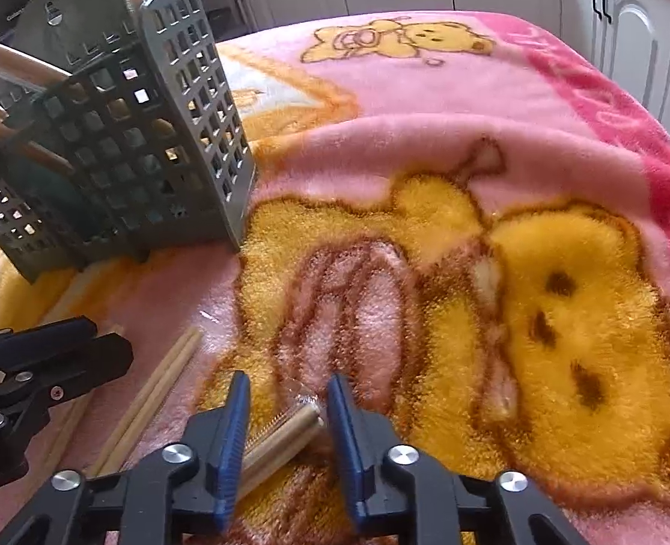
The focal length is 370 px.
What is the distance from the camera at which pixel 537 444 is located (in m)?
0.096

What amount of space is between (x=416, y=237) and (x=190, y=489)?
0.130m

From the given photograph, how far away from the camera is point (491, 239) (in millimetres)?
151

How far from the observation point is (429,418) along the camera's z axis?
0.360 ft

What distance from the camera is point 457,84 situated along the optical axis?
0.252 meters

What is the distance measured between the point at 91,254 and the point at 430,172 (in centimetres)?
19.7

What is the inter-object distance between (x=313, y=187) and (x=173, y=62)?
9.8cm

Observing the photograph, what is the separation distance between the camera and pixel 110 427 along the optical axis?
12.1cm

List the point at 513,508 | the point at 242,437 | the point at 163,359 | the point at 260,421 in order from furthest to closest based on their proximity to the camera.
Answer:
the point at 163,359
the point at 260,421
the point at 242,437
the point at 513,508

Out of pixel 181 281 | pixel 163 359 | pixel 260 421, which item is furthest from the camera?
pixel 181 281

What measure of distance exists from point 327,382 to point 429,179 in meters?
0.115

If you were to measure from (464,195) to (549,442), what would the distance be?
0.118 metres

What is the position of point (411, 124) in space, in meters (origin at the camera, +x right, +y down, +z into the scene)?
(0.046, -0.085, 0.198)

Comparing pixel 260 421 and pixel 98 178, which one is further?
pixel 98 178

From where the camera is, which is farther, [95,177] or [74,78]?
[95,177]

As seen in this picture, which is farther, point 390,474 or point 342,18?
point 342,18

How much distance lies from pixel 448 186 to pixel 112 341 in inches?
6.61

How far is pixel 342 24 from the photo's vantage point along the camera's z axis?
42.7 cm

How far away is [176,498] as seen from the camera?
0.203 feet

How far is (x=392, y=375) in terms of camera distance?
122mm

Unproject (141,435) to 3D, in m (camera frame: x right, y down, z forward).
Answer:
(-0.073, 0.062, 0.117)

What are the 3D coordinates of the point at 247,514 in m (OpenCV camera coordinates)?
(-0.026, 0.076, 0.096)

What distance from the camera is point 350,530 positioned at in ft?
0.296
